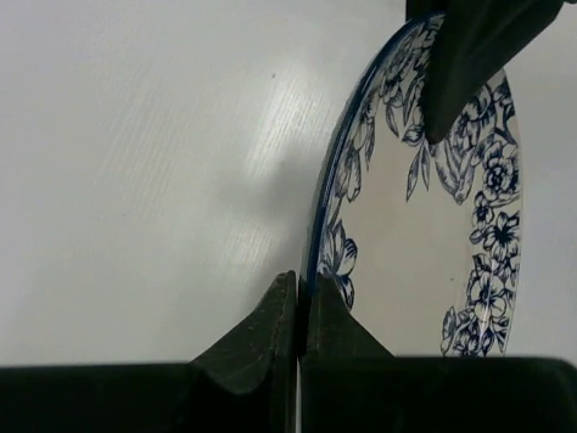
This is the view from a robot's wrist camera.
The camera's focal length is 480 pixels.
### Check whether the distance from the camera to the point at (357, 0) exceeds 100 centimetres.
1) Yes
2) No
2) No

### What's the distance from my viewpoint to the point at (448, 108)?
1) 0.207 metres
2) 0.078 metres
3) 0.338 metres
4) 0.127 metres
1) 0.207 metres

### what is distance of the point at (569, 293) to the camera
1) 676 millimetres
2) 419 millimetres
2) 419 millimetres

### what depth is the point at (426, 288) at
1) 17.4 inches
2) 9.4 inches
2) 9.4 inches

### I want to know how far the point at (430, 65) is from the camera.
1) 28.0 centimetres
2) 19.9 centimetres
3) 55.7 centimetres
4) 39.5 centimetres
2) 19.9 centimetres

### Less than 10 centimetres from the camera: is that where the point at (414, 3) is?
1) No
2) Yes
1) No

